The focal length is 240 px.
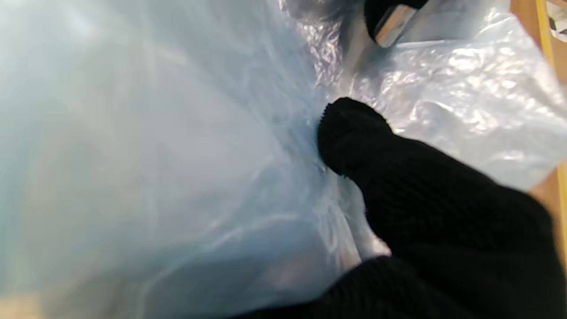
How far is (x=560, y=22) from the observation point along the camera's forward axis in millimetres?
355
